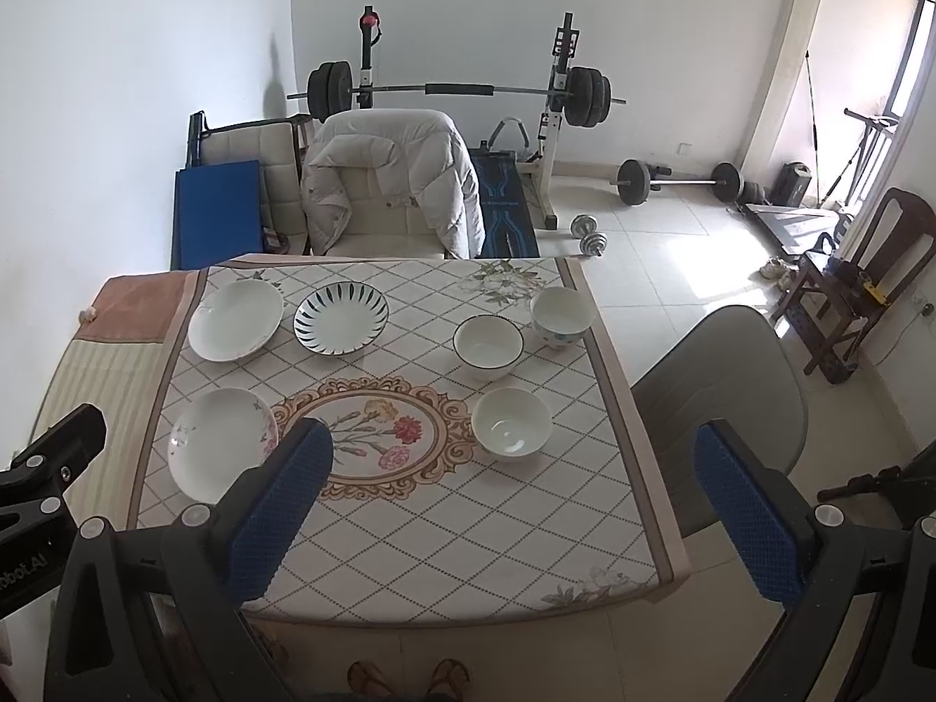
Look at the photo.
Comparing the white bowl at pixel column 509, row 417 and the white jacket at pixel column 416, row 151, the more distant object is the white jacket.
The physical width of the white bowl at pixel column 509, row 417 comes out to 113 mm.
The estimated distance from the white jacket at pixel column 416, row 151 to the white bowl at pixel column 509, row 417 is 926 mm.
